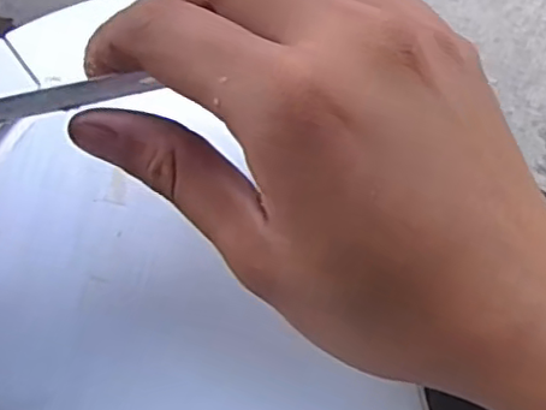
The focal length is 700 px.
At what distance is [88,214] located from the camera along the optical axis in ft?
0.835

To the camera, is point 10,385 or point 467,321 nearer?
point 467,321

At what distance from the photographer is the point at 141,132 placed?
0.639 feet

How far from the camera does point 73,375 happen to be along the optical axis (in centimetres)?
23.4

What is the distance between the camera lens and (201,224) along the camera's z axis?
7.63 inches

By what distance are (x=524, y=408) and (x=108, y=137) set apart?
13.2 centimetres

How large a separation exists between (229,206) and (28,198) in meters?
0.102

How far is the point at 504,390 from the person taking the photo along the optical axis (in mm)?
174

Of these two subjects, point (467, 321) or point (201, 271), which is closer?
point (467, 321)

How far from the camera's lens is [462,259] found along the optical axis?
0.165 metres

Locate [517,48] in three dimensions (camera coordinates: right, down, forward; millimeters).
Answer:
(408, -259, 1143)

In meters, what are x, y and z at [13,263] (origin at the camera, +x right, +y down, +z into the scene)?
(-0.088, 0.021, 0.252)

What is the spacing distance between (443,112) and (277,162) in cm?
4.3

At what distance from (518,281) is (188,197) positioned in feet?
0.295

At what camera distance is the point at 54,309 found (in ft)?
0.798

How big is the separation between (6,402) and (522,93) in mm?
1034

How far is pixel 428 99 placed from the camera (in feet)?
0.548

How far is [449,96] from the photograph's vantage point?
0.173m

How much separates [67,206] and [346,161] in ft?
0.434

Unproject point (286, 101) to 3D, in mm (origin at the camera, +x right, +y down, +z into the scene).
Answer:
(4, -23, 158)
